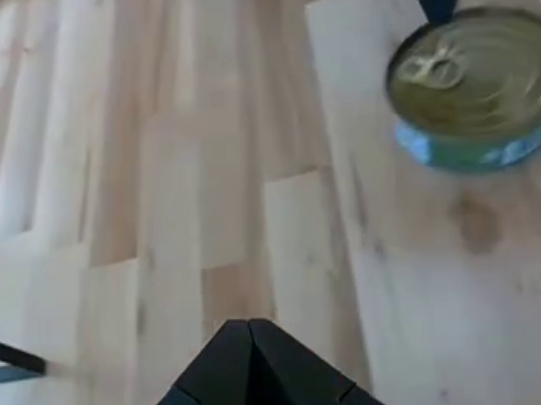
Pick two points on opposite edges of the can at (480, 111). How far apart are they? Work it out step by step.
True size ≈ 8.2 cm
Endpoints: (480, 7), (480, 170)
Size in pixels = 170 - 7 = 163 px
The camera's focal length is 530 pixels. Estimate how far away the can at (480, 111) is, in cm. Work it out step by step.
Distance = focal length * true size / size in pixels = 530 * 8.2 / 163 = 26.7 cm
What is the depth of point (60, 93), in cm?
45.1
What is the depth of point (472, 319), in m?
0.247
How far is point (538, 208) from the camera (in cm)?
25.5
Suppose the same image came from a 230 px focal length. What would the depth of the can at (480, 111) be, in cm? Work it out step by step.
Distance = focal length * true size / size in pixels = 230 * 8.2 / 163 = 11.6 cm
